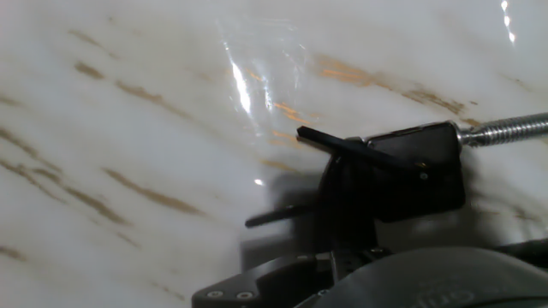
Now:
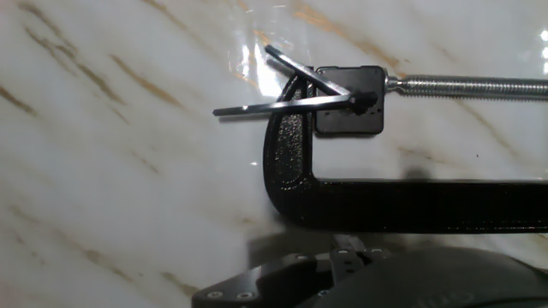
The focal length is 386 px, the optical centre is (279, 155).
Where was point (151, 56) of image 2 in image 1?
[153, 159]
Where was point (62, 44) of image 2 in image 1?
[42, 167]
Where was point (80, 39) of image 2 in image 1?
[63, 157]
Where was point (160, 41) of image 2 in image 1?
[161, 140]
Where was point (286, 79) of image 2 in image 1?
[325, 155]
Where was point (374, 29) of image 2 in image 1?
[424, 72]
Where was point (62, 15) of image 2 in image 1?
[34, 132]
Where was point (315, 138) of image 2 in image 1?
[379, 222]
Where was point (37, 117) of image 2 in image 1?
[28, 261]
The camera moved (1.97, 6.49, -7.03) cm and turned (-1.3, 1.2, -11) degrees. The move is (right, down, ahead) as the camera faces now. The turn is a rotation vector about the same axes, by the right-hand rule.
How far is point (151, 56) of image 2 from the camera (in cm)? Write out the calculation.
Same point in image 1: (153, 159)
Lens distortion: small
Without the rotation = (153, 159) rotated by (1.3, -1.2, 11) degrees = (146, 125)
Parallax in y = 125 - 56 = 69 px
Pixels from centre = 125 - 155 = -30 px
Depth = (focal length * move down - pixels from centre * move ahead) / parallax = (386 * 6.49 - (-30) * (-7.03)) / 69 = (2505.14 - 210.9) / 69 = 2294.24 / 69 = 33.2 cm
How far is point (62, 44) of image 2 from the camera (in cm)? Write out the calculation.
Same point in image 1: (42, 167)
Lens distortion: small
Without the rotation = (42, 167) rotated by (1.3, -1.2, 11) degrees = (33, 112)
Parallax in y = 112 - 44 = 68 px
Pixels from centre = 112 - 155 = -43 px
Depth = (focal length * move down - pixels from centre * move ahead) / parallax = (386 * 6.49 - (-43) * (-7.03)) / 68 = (2505.14 - 302.29) / 68 = 2202.85 / 68 = 32.4 cm
